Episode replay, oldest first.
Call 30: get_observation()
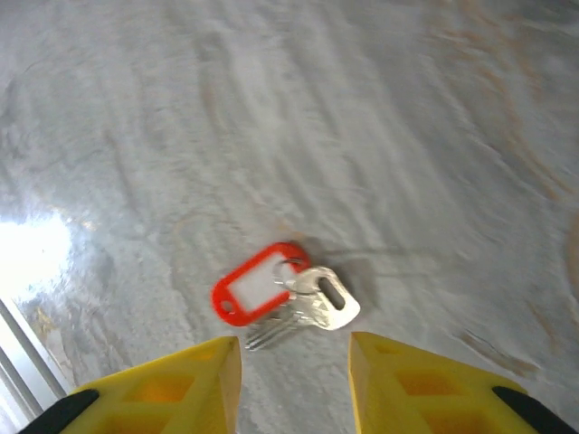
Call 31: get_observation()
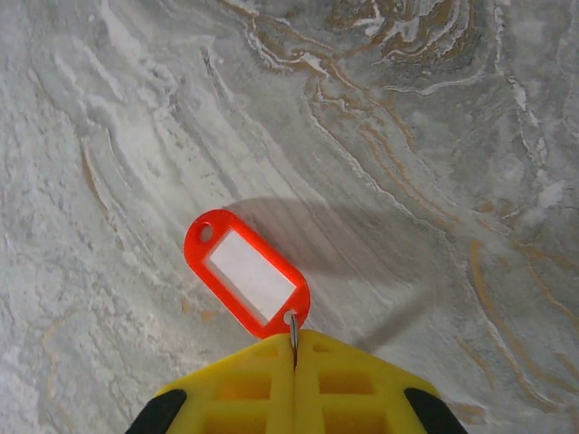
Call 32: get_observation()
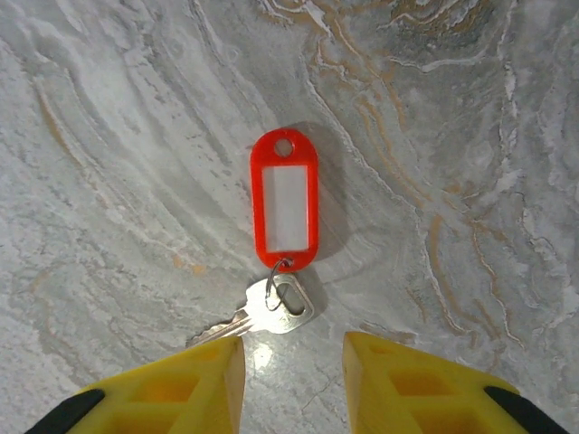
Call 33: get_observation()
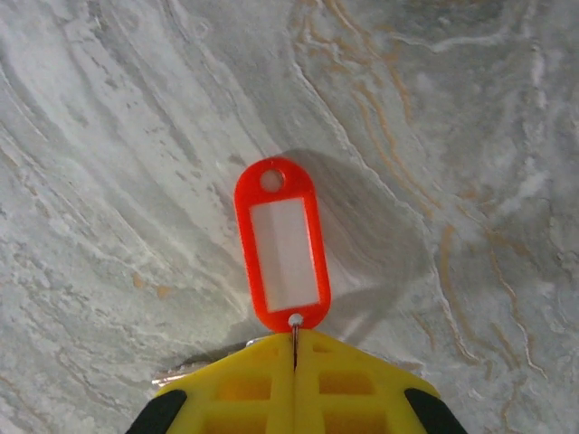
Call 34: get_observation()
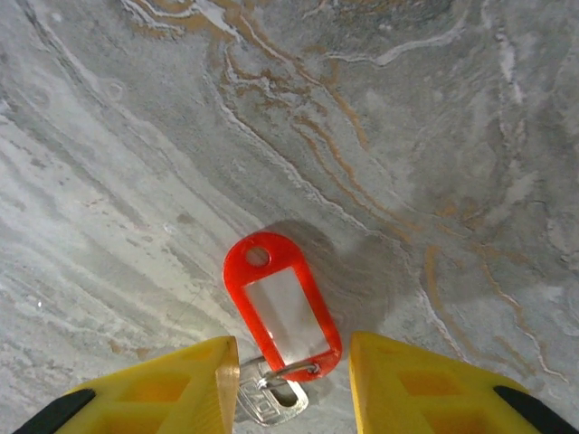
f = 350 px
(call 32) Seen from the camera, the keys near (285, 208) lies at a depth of 12.0 cm.
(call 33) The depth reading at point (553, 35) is 9.1 cm.
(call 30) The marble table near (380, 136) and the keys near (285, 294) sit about 6.9 cm from each other.
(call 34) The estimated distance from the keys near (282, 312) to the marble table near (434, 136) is 6.0 cm.
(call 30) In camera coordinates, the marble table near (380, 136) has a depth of 11.6 cm.
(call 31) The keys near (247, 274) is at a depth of 11.3 cm.
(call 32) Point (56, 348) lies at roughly 13.1 cm from the camera.
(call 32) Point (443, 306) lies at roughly 13.6 cm from the camera.
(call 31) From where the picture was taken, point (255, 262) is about 11.3 cm away.
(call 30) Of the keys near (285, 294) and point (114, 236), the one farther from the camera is point (114, 236).
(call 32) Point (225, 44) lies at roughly 10.4 cm from the camera.
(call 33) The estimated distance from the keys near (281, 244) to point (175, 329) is 4.4 cm.
